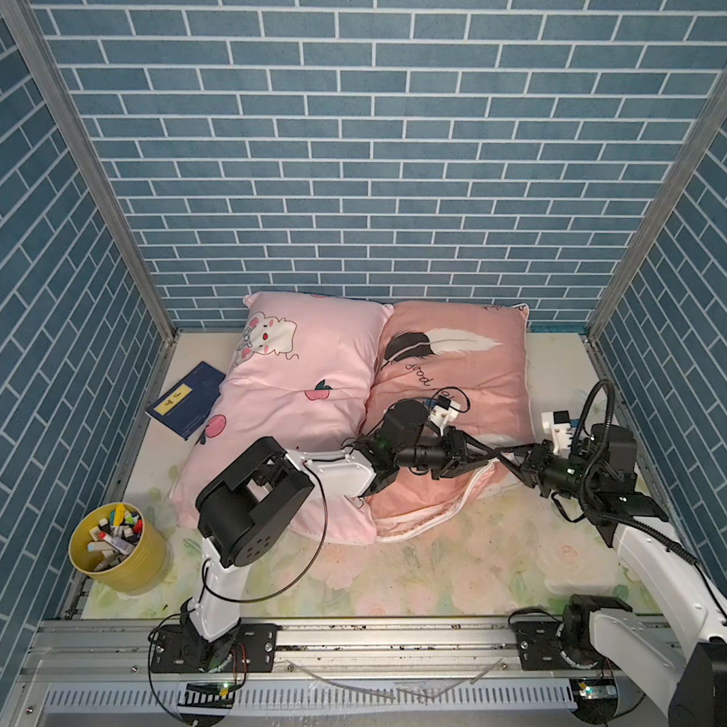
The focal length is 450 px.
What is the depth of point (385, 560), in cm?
84.9
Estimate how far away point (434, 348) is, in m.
1.087
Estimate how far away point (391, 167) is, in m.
0.924
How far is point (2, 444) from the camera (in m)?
0.693
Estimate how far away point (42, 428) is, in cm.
78.1
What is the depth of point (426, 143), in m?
0.886
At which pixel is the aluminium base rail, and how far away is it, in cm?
(461, 672), 73.7 cm
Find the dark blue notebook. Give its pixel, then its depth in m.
(188, 403), 1.075 m
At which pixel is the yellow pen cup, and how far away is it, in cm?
(112, 546), 73.8 cm
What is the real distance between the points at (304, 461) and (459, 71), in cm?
72.7
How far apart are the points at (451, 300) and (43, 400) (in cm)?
93.3
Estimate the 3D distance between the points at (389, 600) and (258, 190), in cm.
86.2
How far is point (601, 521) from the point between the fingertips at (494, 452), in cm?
22.8
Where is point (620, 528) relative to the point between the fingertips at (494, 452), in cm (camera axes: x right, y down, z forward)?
9.8, 5.7, -23.1
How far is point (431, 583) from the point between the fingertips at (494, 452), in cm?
26.7
